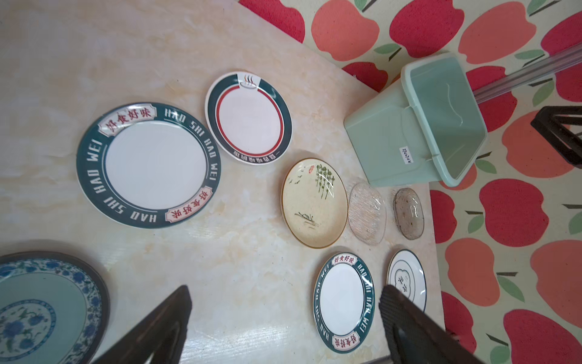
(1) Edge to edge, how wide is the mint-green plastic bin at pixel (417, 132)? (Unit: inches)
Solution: The mint-green plastic bin at pixel (417, 132): about 8.4 in.
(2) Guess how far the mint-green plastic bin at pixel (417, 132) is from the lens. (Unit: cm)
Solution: It's 42.3 cm away.
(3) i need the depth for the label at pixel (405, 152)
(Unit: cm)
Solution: About 46.2 cm.
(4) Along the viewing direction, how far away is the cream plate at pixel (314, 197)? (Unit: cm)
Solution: The camera is 45.9 cm from the cream plate at pixel (314, 197).
